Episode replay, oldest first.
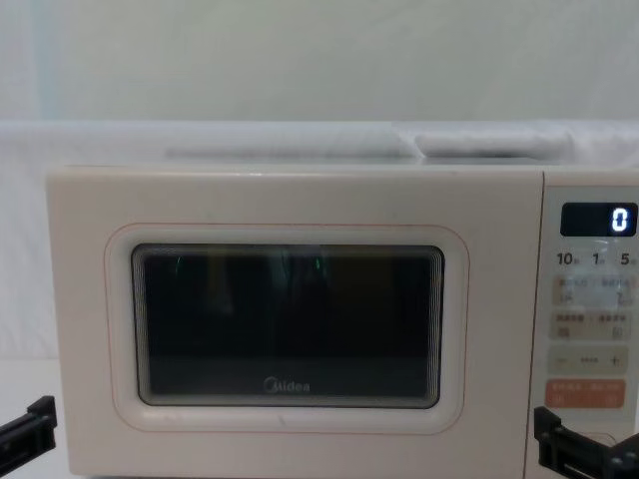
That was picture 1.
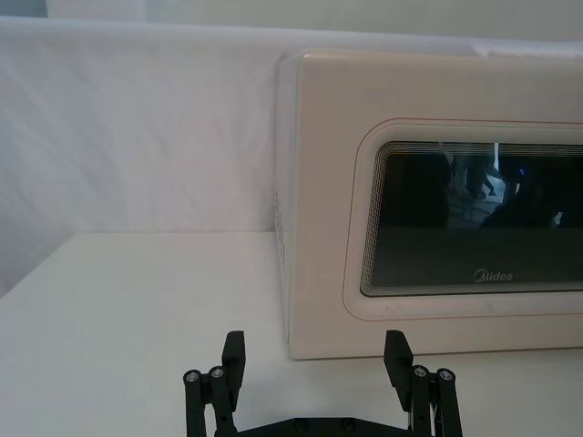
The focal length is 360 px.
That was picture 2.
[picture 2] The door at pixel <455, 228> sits 271 millimeters from the camera.
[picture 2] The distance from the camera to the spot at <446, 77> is 219 millimeters.
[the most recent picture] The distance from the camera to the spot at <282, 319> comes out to 396 millimeters.
